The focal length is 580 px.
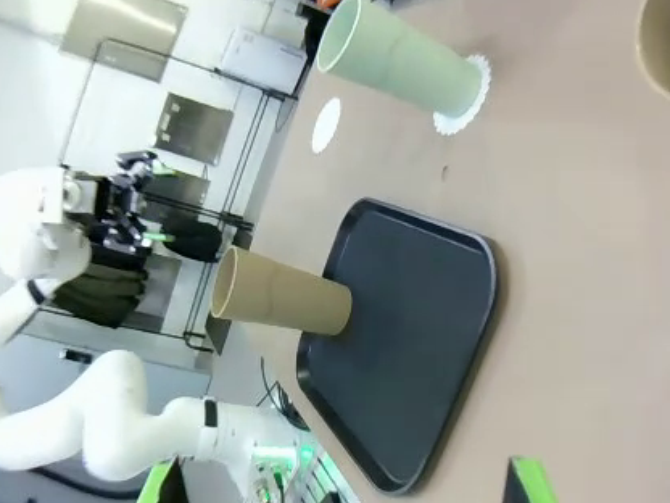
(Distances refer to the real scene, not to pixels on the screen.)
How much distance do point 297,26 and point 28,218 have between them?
13.011 ft

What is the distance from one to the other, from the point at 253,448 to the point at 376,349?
47.0 centimetres

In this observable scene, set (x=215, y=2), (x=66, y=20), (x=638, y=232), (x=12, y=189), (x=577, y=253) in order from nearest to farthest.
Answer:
(x=638, y=232) → (x=577, y=253) → (x=12, y=189) → (x=66, y=20) → (x=215, y=2)

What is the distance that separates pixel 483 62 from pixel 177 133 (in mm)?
3906

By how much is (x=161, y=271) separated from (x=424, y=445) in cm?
411.0

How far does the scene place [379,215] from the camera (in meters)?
0.717

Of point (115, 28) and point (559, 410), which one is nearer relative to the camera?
point (559, 410)

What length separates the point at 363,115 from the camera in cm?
84.5

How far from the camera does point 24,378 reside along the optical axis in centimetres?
378.4

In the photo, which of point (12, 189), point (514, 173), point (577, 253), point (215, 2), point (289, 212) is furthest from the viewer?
point (215, 2)

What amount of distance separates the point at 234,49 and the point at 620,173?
4113 millimetres

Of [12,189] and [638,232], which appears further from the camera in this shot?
[12,189]

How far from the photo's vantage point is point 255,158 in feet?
14.547

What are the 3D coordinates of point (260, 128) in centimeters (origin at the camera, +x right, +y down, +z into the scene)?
(-57.0, -95.4, 439.9)

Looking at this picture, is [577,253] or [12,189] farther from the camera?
[12,189]

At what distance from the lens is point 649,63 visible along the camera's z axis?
208mm

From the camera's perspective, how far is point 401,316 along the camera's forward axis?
60.9 cm

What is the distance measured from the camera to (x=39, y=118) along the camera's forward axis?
12.492ft

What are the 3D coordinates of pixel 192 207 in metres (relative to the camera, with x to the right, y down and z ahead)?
(-1.079, -0.349, 4.339)

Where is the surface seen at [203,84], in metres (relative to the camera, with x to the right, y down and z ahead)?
(-0.974, -1.266, 4.193)

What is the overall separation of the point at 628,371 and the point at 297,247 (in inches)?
25.66

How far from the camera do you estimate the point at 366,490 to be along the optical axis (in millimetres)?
570

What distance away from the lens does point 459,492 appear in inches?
17.84
